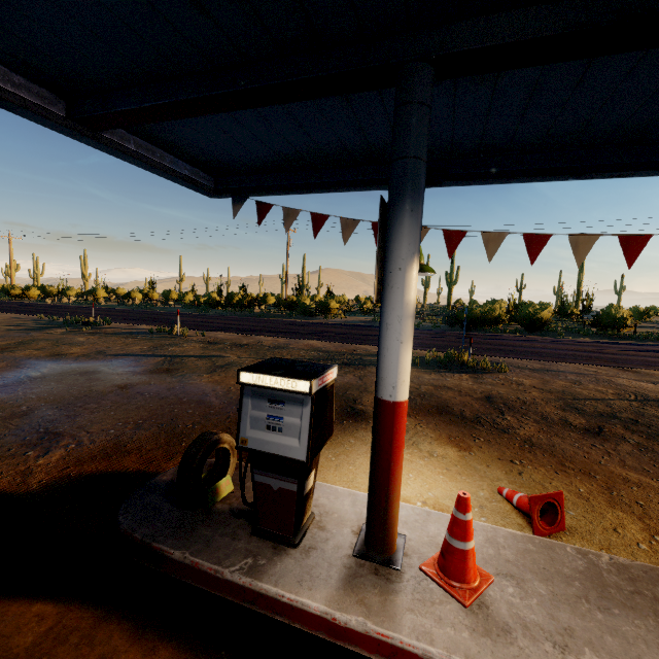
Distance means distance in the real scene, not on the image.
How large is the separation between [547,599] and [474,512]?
49.3 inches

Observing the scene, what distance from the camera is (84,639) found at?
87.8 inches

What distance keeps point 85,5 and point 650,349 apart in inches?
841

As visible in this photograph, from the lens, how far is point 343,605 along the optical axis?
7.73 ft

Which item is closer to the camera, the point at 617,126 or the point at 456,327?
the point at 617,126

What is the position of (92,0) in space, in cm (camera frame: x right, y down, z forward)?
(-161, -224, 224)

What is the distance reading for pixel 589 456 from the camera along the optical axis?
5.12m

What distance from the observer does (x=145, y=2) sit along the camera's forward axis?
223 centimetres

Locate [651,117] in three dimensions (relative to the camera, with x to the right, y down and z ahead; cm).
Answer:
(320, -210, 328)

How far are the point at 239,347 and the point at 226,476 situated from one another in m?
9.34

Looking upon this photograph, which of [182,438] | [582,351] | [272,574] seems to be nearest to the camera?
[272,574]

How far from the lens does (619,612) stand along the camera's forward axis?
2418 mm

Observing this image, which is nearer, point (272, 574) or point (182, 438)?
point (272, 574)

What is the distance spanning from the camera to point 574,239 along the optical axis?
409cm

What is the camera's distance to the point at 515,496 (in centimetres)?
376

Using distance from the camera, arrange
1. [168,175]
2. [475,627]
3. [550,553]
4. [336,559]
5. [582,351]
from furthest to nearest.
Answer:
[582,351] > [168,175] > [550,553] > [336,559] > [475,627]

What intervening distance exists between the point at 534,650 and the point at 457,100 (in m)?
4.38

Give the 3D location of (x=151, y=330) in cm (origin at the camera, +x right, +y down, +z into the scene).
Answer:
(-812, 2, 1506)

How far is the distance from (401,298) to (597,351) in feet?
52.1

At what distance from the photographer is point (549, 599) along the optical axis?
2488 mm

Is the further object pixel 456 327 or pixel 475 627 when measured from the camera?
pixel 456 327

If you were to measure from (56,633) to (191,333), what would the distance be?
47.2 feet

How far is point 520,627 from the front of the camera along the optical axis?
7.43ft
